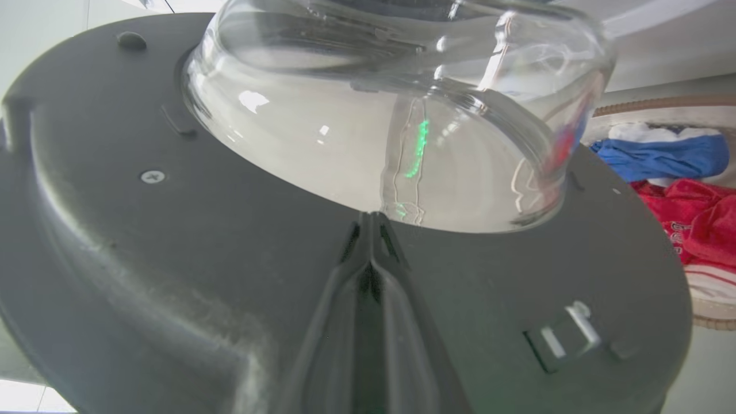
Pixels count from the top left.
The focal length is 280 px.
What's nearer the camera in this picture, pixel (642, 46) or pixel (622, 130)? Pixel (642, 46)
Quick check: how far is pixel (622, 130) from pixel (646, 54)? 0.115 meters
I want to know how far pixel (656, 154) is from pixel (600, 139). 0.077 meters
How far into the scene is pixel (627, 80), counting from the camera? 0.378 meters
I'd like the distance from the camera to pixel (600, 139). 0.429 meters
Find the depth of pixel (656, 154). 0.366 meters
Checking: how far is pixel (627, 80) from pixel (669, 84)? 0.047 meters
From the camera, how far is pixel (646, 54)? 0.319 meters
